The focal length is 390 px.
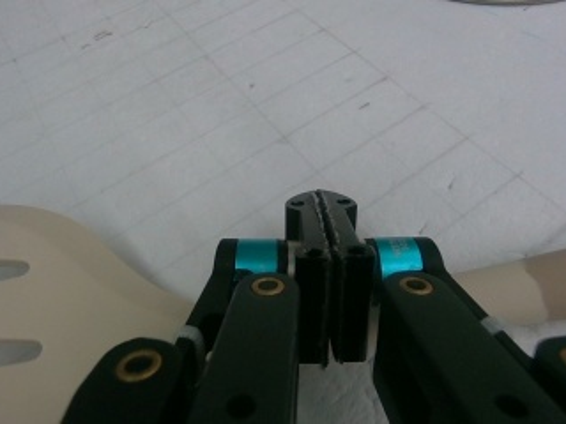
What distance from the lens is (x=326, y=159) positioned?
128 millimetres

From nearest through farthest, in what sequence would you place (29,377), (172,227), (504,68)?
(29,377) → (172,227) → (504,68)

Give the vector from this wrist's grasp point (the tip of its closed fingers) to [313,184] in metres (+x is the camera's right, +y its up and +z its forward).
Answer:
(0.003, 0.015, 0.011)

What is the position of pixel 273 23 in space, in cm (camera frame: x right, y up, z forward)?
(-0.4, 8.4, 17.0)

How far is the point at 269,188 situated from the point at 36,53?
5.42 inches

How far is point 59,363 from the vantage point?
88mm

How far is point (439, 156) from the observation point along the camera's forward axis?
125 millimetres

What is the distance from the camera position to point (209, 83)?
0.153 m

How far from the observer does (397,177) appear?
122 millimetres

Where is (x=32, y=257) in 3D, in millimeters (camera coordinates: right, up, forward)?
(-65, -12, 99)

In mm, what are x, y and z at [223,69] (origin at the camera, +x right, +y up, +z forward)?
(-24, 58, 157)

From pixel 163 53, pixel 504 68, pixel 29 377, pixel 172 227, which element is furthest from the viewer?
pixel 163 53

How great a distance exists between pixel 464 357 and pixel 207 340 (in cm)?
4.2

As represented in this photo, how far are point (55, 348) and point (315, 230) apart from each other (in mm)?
67

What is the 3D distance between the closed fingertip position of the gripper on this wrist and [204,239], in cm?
3.2

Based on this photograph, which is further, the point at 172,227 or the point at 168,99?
the point at 168,99

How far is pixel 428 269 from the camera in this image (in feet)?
0.242

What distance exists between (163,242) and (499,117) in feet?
0.390

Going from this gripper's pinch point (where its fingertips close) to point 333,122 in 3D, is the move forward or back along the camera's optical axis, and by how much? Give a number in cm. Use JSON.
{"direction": "forward", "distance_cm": 2.4}

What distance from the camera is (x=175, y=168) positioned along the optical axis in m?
0.132

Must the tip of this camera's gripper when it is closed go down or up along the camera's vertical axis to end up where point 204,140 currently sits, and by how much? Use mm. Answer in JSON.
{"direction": "up", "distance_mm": 32}

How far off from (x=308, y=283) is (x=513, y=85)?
11.8 centimetres

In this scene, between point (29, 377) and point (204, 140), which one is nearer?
point (29, 377)

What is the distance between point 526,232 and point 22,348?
0.136 metres

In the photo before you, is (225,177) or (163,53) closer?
(225,177)

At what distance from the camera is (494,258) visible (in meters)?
0.106

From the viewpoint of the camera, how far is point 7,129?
0.150 meters
